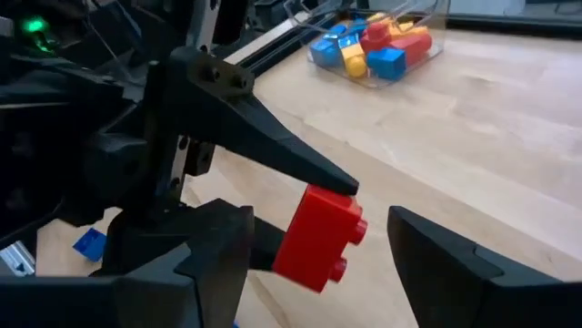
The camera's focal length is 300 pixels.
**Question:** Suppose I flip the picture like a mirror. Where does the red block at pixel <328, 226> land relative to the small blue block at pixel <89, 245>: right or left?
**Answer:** Left

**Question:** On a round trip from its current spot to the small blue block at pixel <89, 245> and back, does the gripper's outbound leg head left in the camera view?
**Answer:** Yes

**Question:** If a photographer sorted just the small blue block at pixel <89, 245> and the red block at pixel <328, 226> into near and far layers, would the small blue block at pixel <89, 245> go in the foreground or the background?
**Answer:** The background

